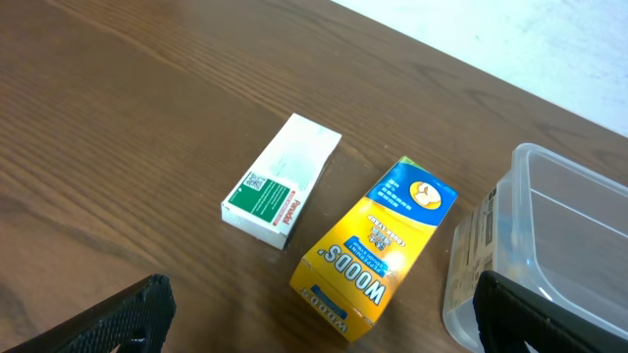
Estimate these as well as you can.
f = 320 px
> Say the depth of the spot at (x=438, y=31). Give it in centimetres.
~52.5 cm
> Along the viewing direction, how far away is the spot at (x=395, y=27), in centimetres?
~54.8 cm
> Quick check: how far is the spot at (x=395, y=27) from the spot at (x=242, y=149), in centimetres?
~40.3 cm
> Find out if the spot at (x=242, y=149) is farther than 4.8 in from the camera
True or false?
True
